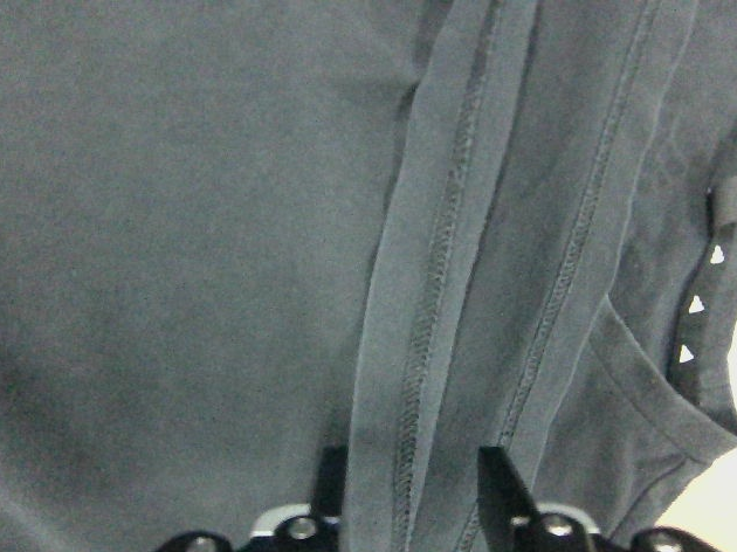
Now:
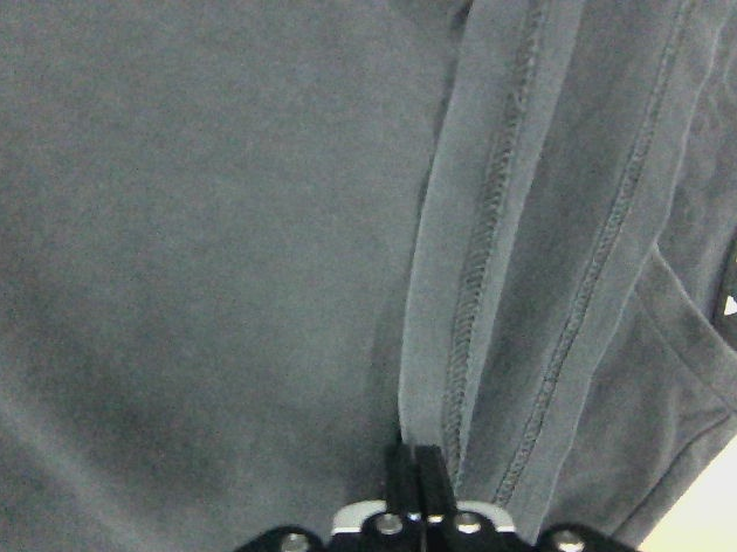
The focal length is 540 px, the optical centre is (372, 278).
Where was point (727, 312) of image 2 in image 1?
[682, 360]
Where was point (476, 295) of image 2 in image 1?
[424, 358]
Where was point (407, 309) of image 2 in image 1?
[360, 373]
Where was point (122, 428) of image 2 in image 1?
[93, 494]
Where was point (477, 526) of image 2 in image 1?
on the gripper
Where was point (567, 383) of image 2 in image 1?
[521, 435]
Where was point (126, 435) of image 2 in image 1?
[97, 501]
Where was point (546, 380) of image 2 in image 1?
[503, 434]
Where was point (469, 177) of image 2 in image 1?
[416, 247]
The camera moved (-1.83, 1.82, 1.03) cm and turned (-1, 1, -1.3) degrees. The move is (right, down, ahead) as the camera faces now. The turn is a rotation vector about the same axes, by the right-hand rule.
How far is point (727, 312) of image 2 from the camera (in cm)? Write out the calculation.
Match in image 1: (682, 360)
Lens distortion: small
With the camera's turn undone = (682, 360) rotated by (1, -1, 1.3) degrees = (667, 356)
Disparity in x = 667 − 727 = -60 px
Pixels from centre = 667 − 372 = 295 px
Depth = (focal length × move right − pixels from centre × move ahead) ÷ disparity = (540 × (-1.83) − 295 × 1.03) ÷ (-60) = (-988.2 − 303.85) ÷ (-60) = -1292.05 ÷ (-60) = 21.5 cm
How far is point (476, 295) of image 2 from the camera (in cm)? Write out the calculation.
Match in image 1: (424, 358)
Lens distortion: small
With the camera's turn undone = (424, 358) rotated by (1, -1, 1.3) degrees = (413, 349)
Disparity in x = 413 − 476 = -63 px
Pixels from centre = 413 − 372 = 41 px
Depth = (focal length × move right − pixels from centre × move ahead) ÷ disparity = (540 × (-1.83) − 41 × 1.03) ÷ (-63) = (-988.2 − 42.23) ÷ (-63) = -1030.43 ÷ (-63) = 16.4 cm
